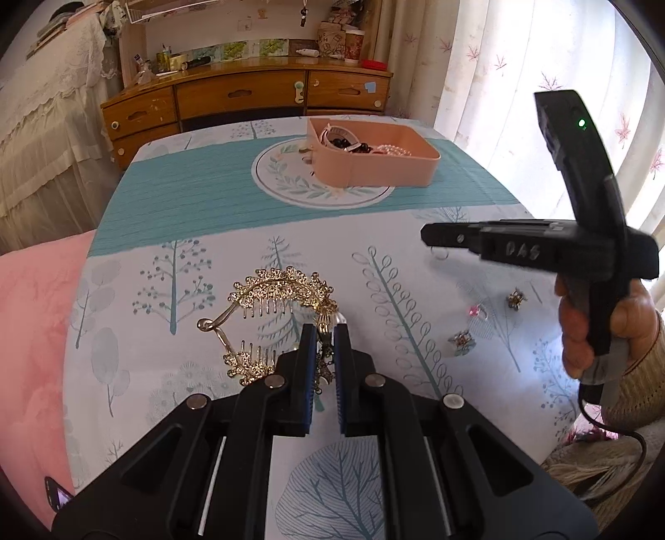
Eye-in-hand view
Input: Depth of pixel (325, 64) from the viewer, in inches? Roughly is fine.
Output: 30in
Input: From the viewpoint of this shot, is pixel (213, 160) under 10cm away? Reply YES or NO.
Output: NO
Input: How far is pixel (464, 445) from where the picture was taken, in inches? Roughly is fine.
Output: 2in
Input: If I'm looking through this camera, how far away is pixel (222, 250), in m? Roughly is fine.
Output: 0.23m
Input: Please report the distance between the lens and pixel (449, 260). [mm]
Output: 244mm
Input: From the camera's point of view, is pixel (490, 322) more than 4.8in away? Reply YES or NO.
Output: YES
